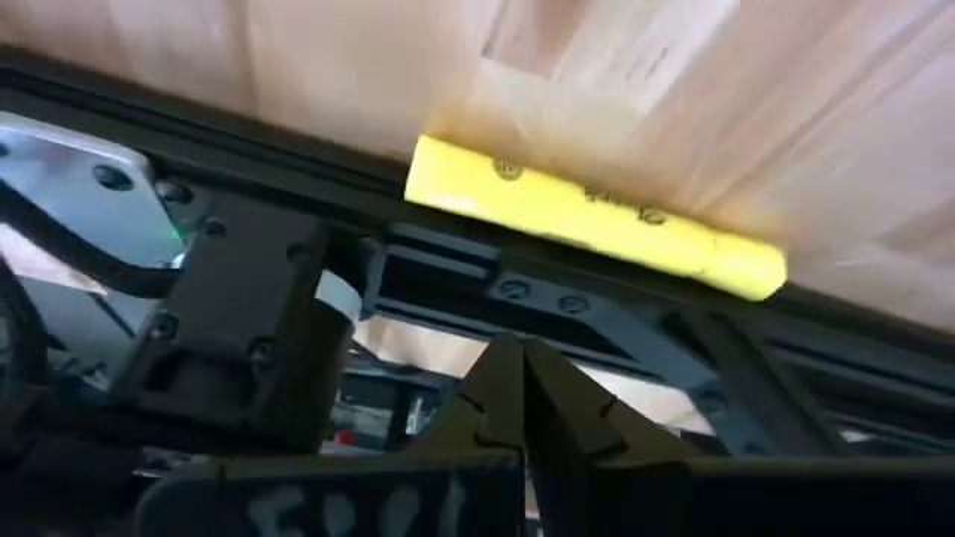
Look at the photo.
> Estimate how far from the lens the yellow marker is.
0.136 m.
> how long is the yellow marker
Approximately 0.116 m.
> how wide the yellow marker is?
Best guess: 0.016 m.
